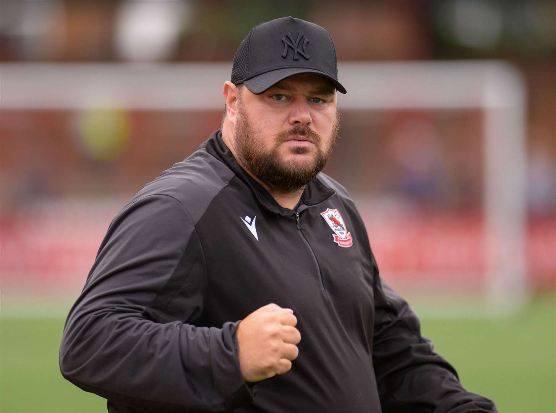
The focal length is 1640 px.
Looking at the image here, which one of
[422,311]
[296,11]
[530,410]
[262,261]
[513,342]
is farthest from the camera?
[296,11]

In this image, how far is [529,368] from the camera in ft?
55.2

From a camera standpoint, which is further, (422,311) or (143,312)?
(422,311)

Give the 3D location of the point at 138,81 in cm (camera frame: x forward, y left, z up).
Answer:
(2720, 230, 206)

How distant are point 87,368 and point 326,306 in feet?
3.56

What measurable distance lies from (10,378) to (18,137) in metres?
11.6

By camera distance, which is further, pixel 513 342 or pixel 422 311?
pixel 422 311

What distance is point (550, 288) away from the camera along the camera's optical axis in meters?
27.2

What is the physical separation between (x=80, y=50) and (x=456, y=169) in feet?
64.4

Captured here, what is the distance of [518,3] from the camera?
48.8m

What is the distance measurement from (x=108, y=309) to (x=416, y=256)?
70.1 feet

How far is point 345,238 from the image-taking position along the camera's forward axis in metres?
5.50

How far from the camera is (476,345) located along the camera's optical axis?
19.2 m

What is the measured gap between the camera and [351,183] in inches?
1057

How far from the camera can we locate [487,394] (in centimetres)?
1439

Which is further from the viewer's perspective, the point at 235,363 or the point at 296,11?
the point at 296,11

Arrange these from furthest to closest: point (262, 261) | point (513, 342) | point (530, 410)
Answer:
point (513, 342) > point (530, 410) > point (262, 261)

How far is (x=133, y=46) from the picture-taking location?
131 ft

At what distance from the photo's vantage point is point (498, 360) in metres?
17.6

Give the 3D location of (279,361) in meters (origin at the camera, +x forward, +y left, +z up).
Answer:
(4.02, 0.00, -0.38)

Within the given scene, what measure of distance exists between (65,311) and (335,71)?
63.4ft

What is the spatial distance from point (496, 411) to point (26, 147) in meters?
22.1

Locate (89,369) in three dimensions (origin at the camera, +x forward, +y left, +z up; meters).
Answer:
(4.12, 0.47, -0.41)
